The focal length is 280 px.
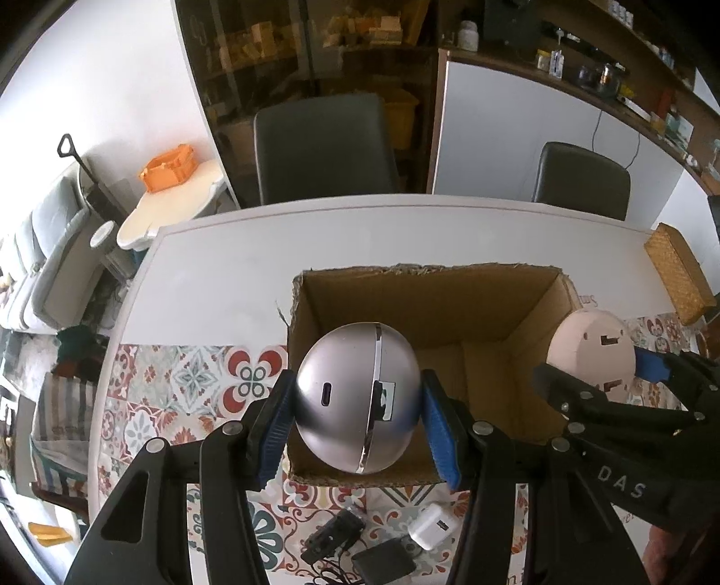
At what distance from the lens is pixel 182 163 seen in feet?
3.433

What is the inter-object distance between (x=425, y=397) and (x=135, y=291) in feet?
1.847

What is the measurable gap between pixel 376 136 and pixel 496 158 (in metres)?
0.484

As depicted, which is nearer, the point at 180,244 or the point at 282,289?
the point at 282,289

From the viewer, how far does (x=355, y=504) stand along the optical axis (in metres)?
0.239

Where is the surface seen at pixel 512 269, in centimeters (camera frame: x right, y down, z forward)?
(12.8, -3.0, 20.0)

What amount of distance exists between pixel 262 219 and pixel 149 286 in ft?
0.857

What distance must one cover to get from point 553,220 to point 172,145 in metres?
1.714

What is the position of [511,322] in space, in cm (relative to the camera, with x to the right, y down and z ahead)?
(17.0, 1.8, 27.0)

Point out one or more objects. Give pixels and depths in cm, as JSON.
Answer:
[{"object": "box", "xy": [428, 306], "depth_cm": 23.6}, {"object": "silver ball", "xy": [356, 396], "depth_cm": 9.5}]

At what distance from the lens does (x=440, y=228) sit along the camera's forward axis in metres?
0.445

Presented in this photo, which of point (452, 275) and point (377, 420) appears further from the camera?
point (452, 275)

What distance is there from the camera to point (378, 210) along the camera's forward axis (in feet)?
1.561

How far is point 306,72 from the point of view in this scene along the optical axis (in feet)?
2.349

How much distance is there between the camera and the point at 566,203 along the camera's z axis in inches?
18.95

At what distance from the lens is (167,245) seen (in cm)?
47.6

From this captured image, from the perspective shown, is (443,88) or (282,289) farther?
(443,88)

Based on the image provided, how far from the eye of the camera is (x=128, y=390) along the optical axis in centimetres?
31.1
